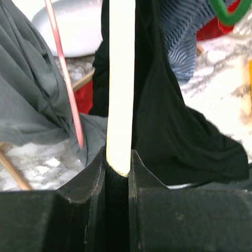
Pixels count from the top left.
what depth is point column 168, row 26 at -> The camera is 42.2 cm from point column 168, row 26.
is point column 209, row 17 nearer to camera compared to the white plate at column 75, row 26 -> yes
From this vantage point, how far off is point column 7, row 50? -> Approximately 26.5 cm.
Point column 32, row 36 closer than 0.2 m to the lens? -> no
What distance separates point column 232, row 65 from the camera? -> That's 63.2 cm.
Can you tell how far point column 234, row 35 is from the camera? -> Point column 234, row 35 sits about 64.7 cm away.
